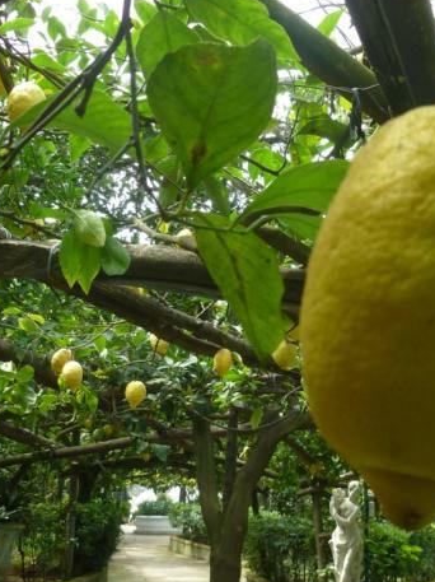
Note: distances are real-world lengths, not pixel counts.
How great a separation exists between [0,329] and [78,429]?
9.98ft

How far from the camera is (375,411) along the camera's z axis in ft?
1.11

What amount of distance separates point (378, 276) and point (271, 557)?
41.3 ft

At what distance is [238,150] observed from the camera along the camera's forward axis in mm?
602

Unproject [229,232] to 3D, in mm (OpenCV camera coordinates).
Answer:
(10, -46, 670)

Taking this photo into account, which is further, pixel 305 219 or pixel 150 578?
pixel 150 578

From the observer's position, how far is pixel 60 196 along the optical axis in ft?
14.8

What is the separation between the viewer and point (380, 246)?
1.13 ft

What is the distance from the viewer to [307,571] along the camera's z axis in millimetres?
11503

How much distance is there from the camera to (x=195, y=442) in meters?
7.80

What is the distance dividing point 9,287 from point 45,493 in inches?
268

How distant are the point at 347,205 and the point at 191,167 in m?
0.27

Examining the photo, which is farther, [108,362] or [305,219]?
[108,362]

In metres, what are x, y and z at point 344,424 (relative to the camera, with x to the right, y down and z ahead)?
(0.05, 0.06, 0.35)

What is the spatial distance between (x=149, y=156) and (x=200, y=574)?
15833mm

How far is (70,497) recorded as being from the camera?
10906mm

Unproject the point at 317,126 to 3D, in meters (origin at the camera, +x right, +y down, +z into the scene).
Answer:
(0.15, -0.24, 1.25)

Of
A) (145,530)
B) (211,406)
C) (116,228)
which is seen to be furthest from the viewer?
(145,530)

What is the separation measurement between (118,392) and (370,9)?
604 cm

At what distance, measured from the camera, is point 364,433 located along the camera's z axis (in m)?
0.35

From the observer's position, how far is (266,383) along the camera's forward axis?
424 cm

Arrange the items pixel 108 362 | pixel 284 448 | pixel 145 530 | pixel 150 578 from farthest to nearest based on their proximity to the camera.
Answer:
pixel 145 530 → pixel 150 578 → pixel 284 448 → pixel 108 362

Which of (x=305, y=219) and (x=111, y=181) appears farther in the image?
(x=111, y=181)
